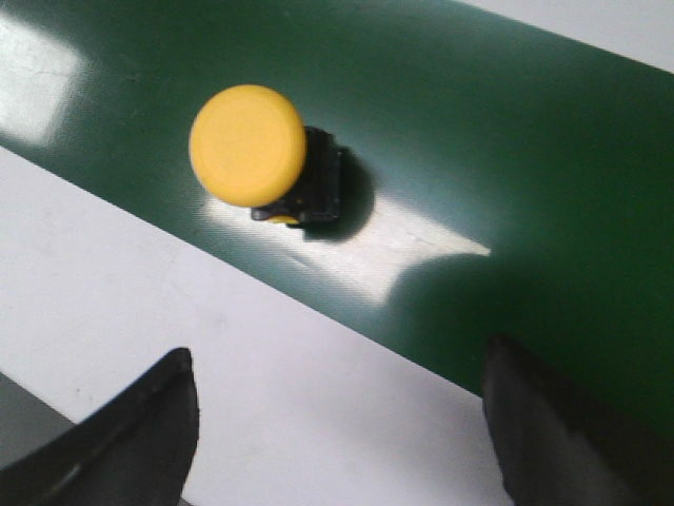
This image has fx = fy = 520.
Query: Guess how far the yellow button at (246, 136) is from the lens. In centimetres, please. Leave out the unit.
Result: 15.4
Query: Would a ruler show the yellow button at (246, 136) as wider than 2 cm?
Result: Yes.
